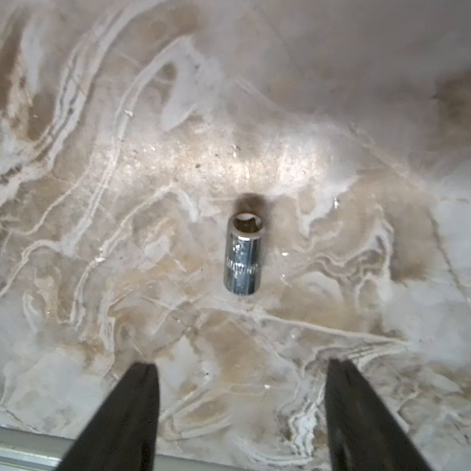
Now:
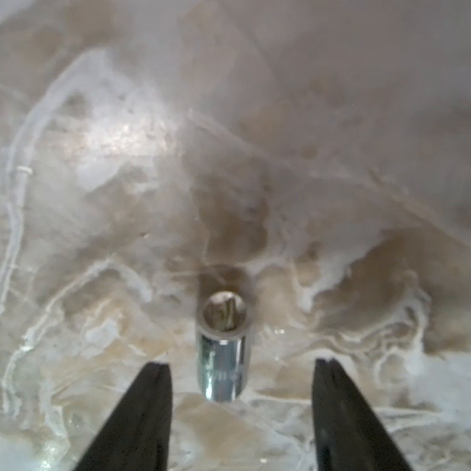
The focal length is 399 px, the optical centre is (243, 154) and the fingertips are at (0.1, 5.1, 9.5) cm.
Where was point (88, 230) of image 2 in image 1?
[161, 160]
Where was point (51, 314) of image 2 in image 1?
[123, 229]
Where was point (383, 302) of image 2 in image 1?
[359, 231]
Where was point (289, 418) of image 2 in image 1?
[289, 340]
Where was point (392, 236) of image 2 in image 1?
[364, 175]
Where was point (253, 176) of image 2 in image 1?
[273, 125]
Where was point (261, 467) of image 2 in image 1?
[265, 394]
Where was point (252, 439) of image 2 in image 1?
[260, 362]
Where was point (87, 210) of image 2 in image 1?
[162, 145]
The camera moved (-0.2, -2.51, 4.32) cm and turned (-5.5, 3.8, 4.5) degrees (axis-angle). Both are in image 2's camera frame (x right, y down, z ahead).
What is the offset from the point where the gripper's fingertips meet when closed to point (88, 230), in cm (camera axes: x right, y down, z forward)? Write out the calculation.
Match in image 1: (161, 160)
Lens distortion: small
Without the rotation = (161, 160) rotated by (5.5, -3.8, -4.5) degrees = (132, 129)
Shift in y = 129 - 230 = -101 px
Pixels from centre = 129 - 154 = -25 px
Depth = (focal length · move down - pixels from centre · move ahead) / shift = (399 · (-2.51) - (-25) · 4.32) / (-101) = (-1001.49 - (-108)) / (-101) = -893.49 / (-101) = 8.8 cm
Right of the camera = (x - centre x) · depth / focal length = (88 - 243) · 8.8 / 399 = -3.4 cm
Down from the camera = (y - centre y) · depth / focal length = (230 - 154) · 8.8 / 399 = 1.7 cm
Offset = (right, down, depth) - fingertips = (-3.4, 1.7, 8.8) - (0.1, 5.1, 9.5) = (-3.5, -3.4, -0.7) cm
If I closed now, would that point be between the fingertips? no
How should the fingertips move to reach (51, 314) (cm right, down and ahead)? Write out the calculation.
Match in image 1: (123, 229)
Lens distortion: small
Without the rotation = (123, 229) rotated by (5.5, -3.8, -4.5) degrees = (100, 201)
Shift in y = 201 - 314 = -113 px
Pixels from centre = 201 - 154 = 47 px
Depth = (focal length · move down - pixels from centre · move ahead) / shift = (399 · (-2.51) - 47 · 4.32) / (-113) = (-1001.49 - 203.04) / (-113) = -1204.53 / (-113) = 10.7 cm
Right of the camera ≈ -5.1 cm
Down from the camera ≈ 4.0 cm
Offset = (right, down, depth) - fingertips = (-5.1, 4.0, 10.7) - (0.1, 5.1, 9.5) = (-5.2, -1.1, 1.2) cm
If I closed now, would that point be between the fingertips? no
